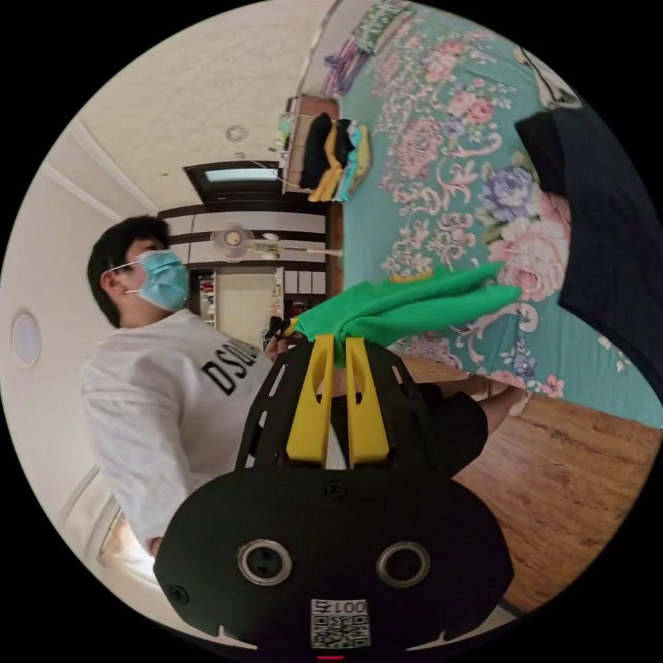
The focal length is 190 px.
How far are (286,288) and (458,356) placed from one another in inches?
111.83

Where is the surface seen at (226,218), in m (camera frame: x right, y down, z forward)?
(-1.689, -1.866, 2.439)

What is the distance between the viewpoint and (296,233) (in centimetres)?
277.5

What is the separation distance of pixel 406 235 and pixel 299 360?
0.535m

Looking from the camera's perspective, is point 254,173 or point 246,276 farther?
point 246,276

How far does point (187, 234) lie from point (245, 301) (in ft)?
4.972

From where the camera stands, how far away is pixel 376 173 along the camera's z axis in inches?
23.35

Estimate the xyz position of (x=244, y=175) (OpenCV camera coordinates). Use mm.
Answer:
(-1203, -2194, 1911)

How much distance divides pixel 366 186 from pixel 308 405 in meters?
0.911

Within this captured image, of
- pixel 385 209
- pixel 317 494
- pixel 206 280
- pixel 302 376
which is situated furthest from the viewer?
pixel 206 280

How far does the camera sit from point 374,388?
3.22 inches

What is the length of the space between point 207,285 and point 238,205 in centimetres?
140.3

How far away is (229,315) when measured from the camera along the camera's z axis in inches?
119.41

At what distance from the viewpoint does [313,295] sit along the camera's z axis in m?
2.996

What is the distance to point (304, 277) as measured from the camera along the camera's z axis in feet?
9.535

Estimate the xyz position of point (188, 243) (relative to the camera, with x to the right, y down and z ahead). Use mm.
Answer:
(-2289, -1480, 2335)

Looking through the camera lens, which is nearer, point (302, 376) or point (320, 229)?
point (302, 376)

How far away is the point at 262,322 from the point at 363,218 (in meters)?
2.831

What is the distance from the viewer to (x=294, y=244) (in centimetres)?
278.8

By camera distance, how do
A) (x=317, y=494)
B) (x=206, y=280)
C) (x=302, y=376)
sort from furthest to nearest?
(x=206, y=280)
(x=302, y=376)
(x=317, y=494)

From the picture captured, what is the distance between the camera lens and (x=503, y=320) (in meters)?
0.234

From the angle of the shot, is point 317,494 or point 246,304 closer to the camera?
point 317,494

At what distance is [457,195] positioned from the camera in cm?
29.5
